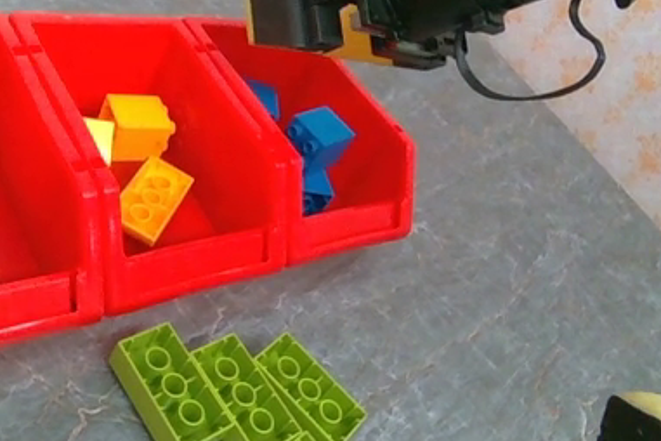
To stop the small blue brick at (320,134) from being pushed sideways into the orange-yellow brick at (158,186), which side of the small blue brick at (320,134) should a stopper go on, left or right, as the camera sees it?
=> left
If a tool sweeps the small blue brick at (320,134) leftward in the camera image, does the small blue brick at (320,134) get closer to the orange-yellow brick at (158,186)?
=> yes
